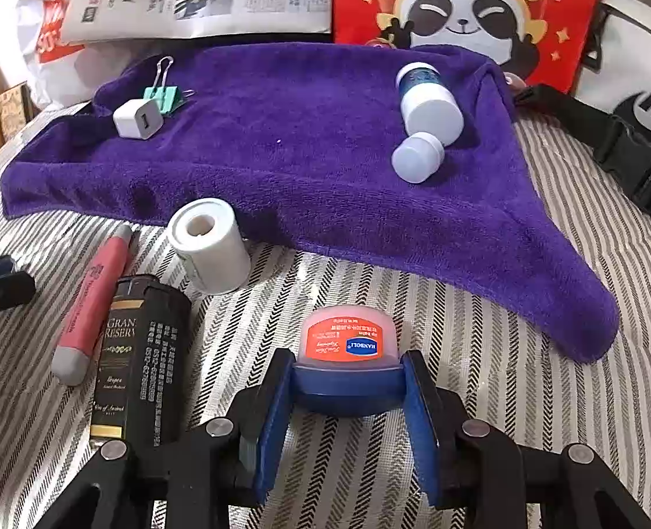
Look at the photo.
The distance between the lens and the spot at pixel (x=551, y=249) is 115mm.
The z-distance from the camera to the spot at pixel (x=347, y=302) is 143mm.
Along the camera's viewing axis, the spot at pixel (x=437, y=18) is 236mm out.
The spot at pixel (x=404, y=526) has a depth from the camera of 87mm.
